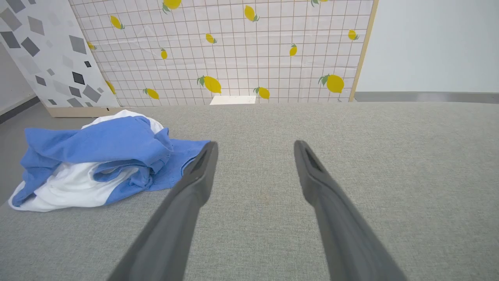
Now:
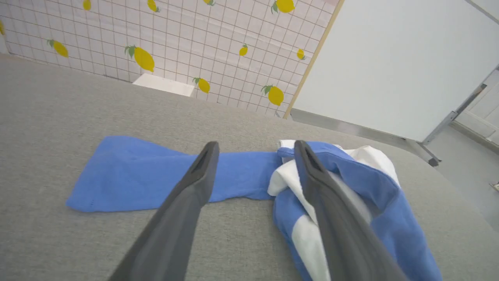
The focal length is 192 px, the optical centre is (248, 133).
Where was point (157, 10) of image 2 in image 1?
[214, 41]
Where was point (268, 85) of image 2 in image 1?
[324, 75]
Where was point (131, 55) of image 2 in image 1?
[202, 84]
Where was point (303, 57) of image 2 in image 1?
[356, 37]
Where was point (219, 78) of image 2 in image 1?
[276, 82]
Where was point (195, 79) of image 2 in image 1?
[255, 90]
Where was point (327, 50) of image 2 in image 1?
[382, 21]
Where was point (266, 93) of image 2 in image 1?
[324, 83]
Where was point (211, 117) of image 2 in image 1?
[283, 114]
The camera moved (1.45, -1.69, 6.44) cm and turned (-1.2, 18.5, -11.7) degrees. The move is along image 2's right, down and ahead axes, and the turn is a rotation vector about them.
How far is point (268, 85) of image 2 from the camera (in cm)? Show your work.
Same point in image 1: (324, 75)
Lens distortion: small
Corrected for the turn = (324, 75) rotated by (1.2, -18.5, 11.7) degrees = (269, 85)
Shift in x = 269 - 268 = 1 px, too small to triangulate
Depth by eye ≈ 87.0 cm
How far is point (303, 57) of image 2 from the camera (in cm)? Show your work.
Same point in image 1: (356, 37)
Lens distortion: small
Corrected for the turn = (356, 37) rotated by (1.2, -18.5, 11.7) degrees = (301, 60)
Shift in y = 60 - 57 = 3 px, too small to triangulate
Depth by eye ≈ 79.9 cm
